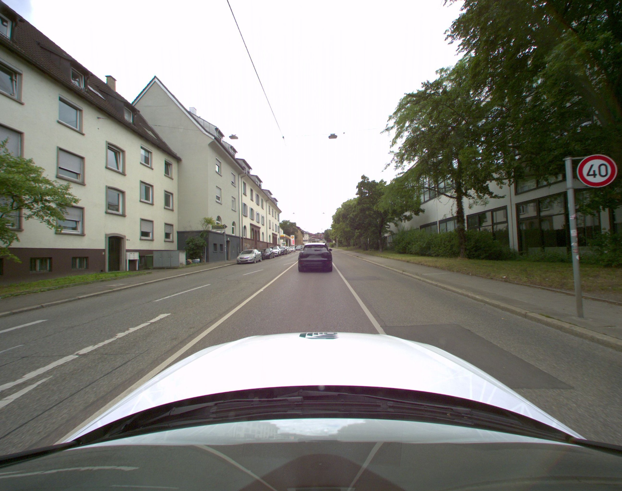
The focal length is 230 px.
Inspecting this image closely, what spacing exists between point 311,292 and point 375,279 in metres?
3.75

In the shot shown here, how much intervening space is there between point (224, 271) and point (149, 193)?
9.78 meters

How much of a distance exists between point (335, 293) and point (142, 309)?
207 inches

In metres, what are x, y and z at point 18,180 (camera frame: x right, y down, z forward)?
(-9.58, -2.03, 7.51)

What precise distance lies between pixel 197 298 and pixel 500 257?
54.6 ft

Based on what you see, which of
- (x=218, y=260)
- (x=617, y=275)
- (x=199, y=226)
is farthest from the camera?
(x=218, y=260)

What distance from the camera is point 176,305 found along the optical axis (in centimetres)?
626

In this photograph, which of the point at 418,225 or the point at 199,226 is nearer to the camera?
the point at 199,226

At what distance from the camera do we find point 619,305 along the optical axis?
4.74 m

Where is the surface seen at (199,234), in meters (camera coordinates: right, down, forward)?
(-10.66, -0.86, 21.36)

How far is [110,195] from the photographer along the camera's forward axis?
54.8 ft

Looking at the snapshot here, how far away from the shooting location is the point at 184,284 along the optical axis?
33.6 feet

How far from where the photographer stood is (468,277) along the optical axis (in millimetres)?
8895

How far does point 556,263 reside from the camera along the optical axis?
9993 millimetres

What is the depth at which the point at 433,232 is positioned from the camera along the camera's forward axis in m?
22.2

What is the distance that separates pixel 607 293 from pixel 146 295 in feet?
42.9

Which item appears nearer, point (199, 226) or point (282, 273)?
point (282, 273)

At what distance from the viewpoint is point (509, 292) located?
6.36 m

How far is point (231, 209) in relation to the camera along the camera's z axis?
2823cm

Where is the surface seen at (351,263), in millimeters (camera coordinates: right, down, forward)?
(2917, 1533, 18932)

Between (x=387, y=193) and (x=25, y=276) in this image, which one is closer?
(x=25, y=276)

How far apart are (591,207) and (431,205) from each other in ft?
57.7

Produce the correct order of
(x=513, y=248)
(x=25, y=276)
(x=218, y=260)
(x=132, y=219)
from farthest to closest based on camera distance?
(x=218, y=260), (x=132, y=219), (x=513, y=248), (x=25, y=276)
